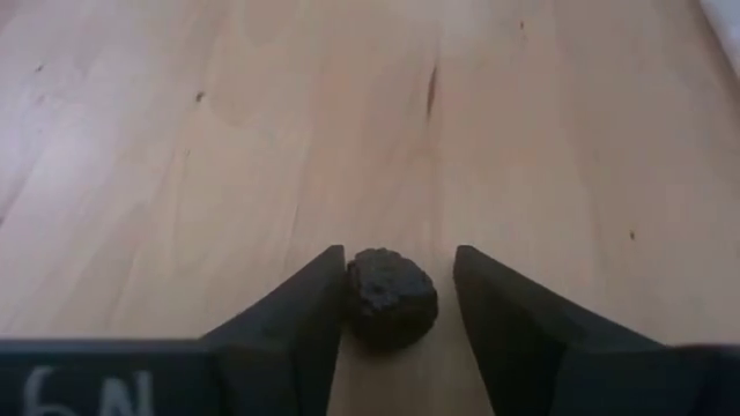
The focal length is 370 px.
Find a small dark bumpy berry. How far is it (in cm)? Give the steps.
Position in the image: (391, 297)
Edge pixels: (392, 251), (392, 350)
Size in the image = 350 − 251 = 99 px
Physical size ≈ 2.3 cm
Distance = focal length × physical size ÷ size in the image = 370 × 2.3 ÷ 99 = 8.6 cm
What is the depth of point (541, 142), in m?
0.110
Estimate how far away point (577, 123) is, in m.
0.112
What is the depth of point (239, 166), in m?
0.109
